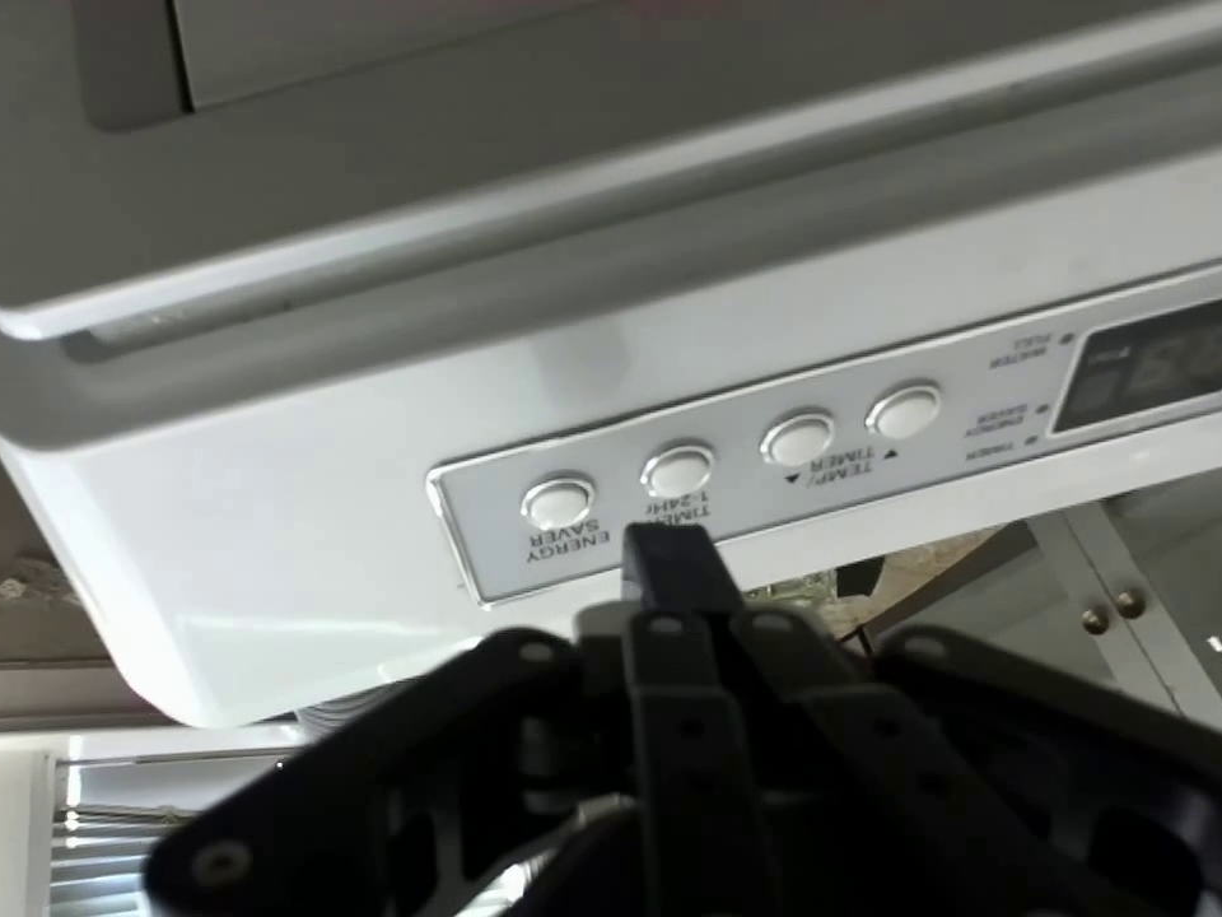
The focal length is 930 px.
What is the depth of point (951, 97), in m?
0.154
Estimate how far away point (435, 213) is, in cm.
15.2
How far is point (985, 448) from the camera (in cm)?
20.6
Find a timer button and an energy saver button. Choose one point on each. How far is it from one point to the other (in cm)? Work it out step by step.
Timer button: pixel (679, 474), depth ≈ 19.1 cm
Energy saver button: pixel (560, 503), depth ≈ 19.2 cm
Difference in the image plane ≈ 2.5 cm
Depth difference = 19.2 − 19.1 = 0.1 cm
Distance = √(difference in the image plane² + depth difference²) = √(2.5² + 0.1²) = 2.5 cm
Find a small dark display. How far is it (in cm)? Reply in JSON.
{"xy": [1167, 358], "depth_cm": 19.5}
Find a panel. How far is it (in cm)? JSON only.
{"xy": [493, 533], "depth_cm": 19.7}
